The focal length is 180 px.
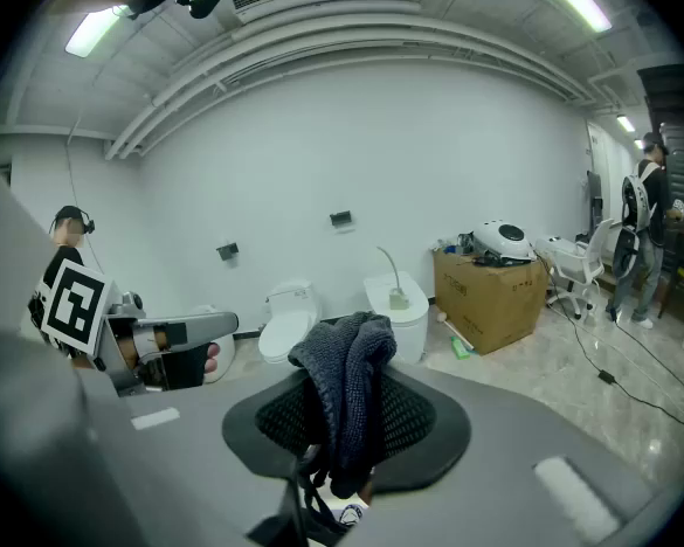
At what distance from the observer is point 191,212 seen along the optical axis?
1.48 meters

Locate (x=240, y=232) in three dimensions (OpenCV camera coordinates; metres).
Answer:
(-0.994, -0.402, 1.569)

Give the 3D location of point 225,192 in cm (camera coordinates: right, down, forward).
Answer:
(-112.8, -77.5, 143.5)

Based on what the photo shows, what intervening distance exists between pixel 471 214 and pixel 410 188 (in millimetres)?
712

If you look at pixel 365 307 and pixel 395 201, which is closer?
pixel 395 201

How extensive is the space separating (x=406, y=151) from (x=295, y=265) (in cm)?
148.3

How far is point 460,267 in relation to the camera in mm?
1176

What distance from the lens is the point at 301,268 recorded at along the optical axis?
1.69 m

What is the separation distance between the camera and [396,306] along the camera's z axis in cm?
108.6

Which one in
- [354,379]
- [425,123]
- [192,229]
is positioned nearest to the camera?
[354,379]

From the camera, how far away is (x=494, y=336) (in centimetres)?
97.3

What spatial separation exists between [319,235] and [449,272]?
1199 millimetres

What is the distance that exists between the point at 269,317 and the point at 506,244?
2238 millimetres

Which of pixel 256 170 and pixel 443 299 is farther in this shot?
pixel 443 299

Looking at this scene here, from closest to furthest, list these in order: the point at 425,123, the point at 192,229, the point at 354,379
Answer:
1. the point at 354,379
2. the point at 425,123
3. the point at 192,229

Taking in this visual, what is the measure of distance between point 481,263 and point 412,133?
125.9 centimetres

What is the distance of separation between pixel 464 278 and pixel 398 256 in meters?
0.66

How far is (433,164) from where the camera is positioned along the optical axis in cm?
134.1

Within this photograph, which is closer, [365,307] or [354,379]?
[354,379]

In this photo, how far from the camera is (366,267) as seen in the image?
169.0cm

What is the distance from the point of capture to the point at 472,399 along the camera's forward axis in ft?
0.16

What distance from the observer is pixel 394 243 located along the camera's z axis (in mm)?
1606

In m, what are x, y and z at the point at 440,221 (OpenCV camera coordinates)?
(0.943, -0.502, 1.517)
